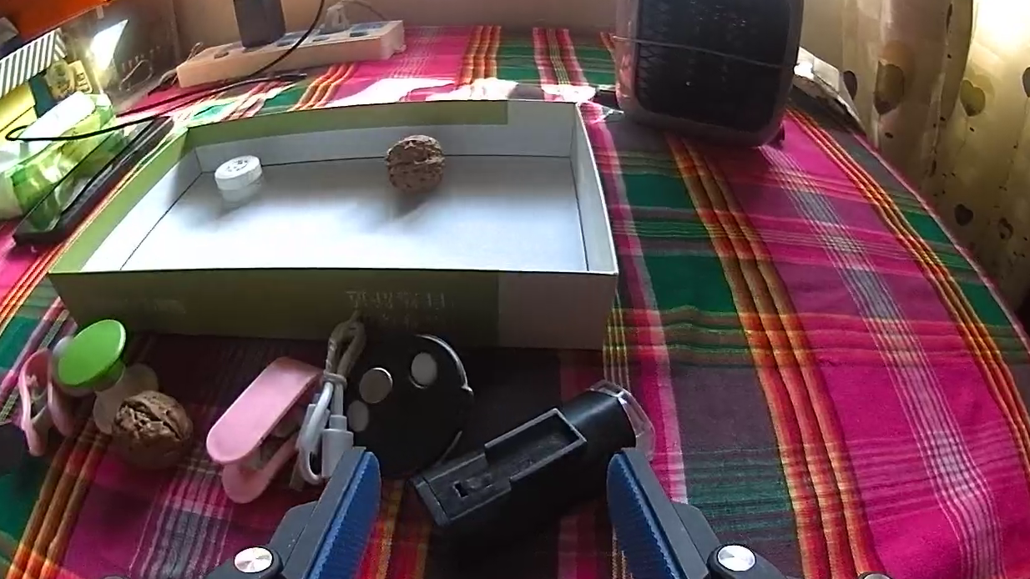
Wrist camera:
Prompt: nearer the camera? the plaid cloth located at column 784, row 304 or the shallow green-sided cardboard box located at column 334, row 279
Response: The shallow green-sided cardboard box is closest.

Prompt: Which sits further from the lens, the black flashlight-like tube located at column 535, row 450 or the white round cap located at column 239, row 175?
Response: It's the white round cap.

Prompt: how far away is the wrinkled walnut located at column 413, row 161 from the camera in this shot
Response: The depth is 24 cm.

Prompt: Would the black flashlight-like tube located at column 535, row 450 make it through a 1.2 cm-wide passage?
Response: No.

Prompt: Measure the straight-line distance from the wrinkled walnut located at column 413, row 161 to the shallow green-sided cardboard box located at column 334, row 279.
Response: Estimated: 10 cm.

